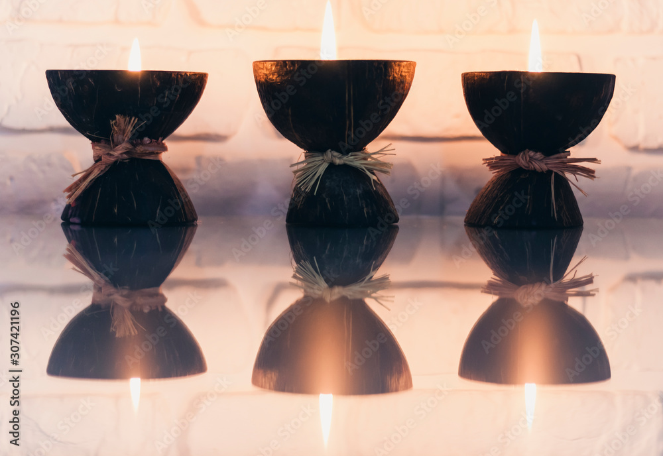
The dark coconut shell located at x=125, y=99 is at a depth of 86.9 centimetres.
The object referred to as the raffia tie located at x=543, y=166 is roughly 8.5 centimetres long.
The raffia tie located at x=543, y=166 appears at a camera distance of 88.8 centimetres.
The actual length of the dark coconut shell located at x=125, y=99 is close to 10.8 centimetres.
